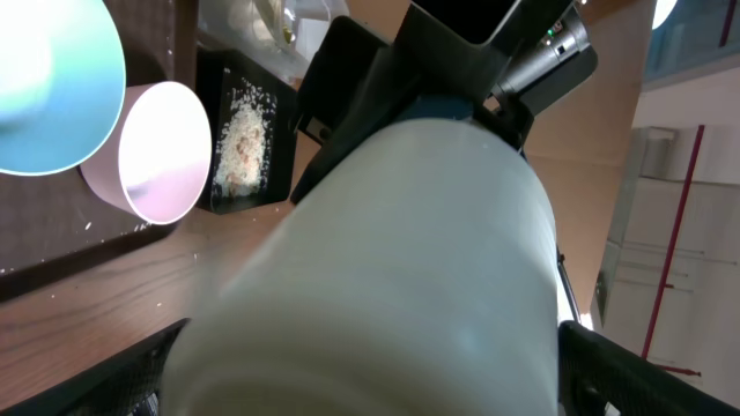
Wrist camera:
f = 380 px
<question>Is the gripper going to be short of the small cup @ (145, 172) even after moving 50 centimetres in the direction it points?</question>
<answer>No</answer>
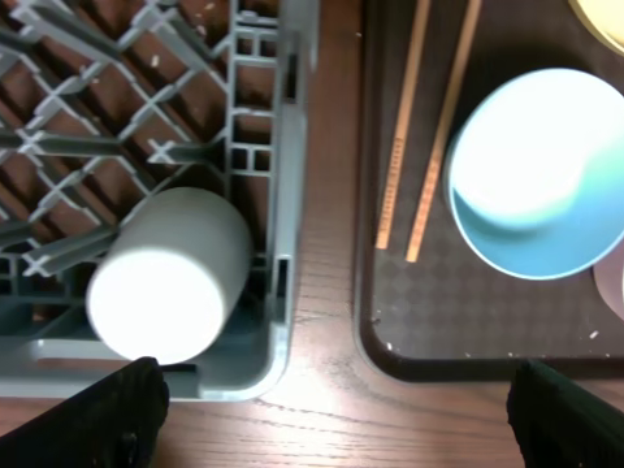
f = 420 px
<question>Is the gripper going to be short of the grey dish rack @ (7, 343) even after moving 5.6 centimetres in the direction it points?</question>
<answer>Yes</answer>
